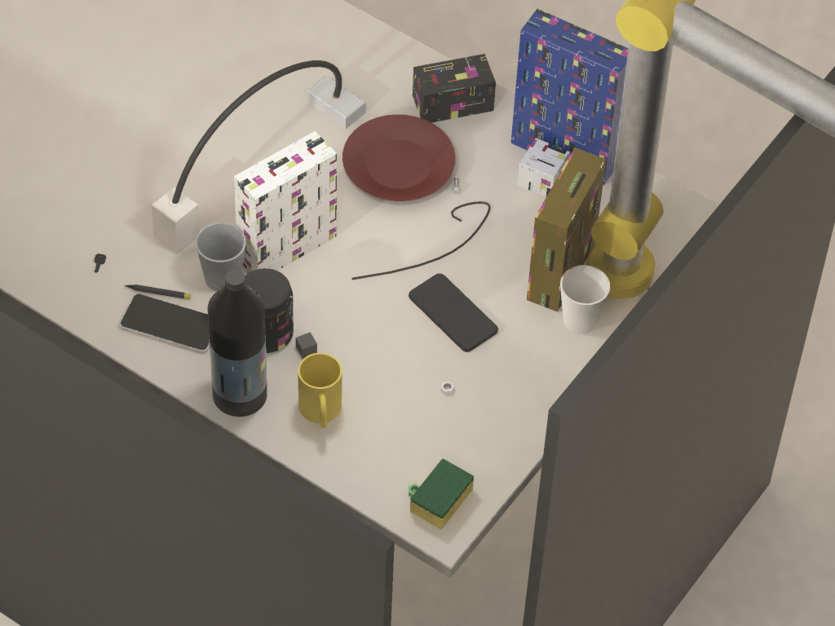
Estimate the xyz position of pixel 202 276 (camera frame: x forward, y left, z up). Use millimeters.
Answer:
(4426, 357, 60)

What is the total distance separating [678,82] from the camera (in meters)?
5.653

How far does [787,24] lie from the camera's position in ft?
18.907

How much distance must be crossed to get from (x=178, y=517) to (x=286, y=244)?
1.798 ft

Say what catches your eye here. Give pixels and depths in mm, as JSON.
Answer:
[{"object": "mug", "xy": [320, 388], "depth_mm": 4180}, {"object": "cup", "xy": [583, 297], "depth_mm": 4392}]

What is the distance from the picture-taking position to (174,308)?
4.375 meters

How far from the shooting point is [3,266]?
4426 mm

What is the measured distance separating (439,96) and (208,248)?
505 millimetres

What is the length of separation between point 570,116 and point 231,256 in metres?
0.617

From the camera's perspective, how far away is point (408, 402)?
14.064ft

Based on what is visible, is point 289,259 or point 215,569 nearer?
point 215,569

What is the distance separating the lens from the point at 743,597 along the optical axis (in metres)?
4.904

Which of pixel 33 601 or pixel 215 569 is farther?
pixel 33 601

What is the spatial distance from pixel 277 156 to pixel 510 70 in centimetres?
144.8

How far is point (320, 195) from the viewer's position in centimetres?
436.4

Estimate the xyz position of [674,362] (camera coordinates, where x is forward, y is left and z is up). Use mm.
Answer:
(3969, -383, -74)

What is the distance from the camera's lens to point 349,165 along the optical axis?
455.5 cm

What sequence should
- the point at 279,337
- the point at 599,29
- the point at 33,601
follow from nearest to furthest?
1. the point at 279,337
2. the point at 33,601
3. the point at 599,29
